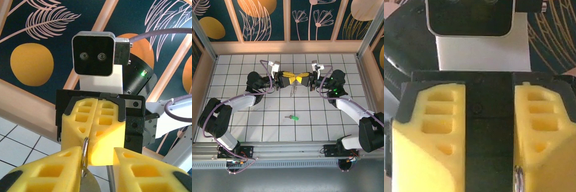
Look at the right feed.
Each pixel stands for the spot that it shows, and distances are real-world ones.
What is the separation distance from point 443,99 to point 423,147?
0.130ft

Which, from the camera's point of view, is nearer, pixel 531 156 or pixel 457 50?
pixel 531 156

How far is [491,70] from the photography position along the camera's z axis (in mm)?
183

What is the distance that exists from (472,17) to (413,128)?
0.253ft

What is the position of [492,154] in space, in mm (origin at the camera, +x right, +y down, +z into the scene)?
(7, 31, 174)

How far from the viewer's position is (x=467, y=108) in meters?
0.170

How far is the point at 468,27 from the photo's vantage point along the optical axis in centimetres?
17.3

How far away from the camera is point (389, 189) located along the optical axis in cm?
83.2

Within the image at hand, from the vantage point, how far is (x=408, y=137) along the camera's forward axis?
0.110 m

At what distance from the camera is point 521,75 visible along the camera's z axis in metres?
0.164

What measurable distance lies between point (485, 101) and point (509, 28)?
0.041 metres

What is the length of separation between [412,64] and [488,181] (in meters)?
0.107

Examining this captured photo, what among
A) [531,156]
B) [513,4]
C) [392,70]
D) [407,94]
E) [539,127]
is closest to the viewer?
[531,156]

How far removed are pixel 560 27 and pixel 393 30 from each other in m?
0.572

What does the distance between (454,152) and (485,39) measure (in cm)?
8.8

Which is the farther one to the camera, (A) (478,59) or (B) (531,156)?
(A) (478,59)

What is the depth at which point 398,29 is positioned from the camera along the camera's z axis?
23.8 cm

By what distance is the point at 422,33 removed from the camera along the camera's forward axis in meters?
0.242

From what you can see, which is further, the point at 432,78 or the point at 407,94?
the point at 432,78

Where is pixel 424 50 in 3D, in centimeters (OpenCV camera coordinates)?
(-3.9, -3.2, 24.1)

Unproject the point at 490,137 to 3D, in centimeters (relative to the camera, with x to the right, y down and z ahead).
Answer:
(0.6, 2.1, 17.3)

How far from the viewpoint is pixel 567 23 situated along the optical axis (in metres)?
0.740

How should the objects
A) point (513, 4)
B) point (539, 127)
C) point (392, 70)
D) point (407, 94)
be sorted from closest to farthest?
point (539, 127) < point (407, 94) < point (513, 4) < point (392, 70)
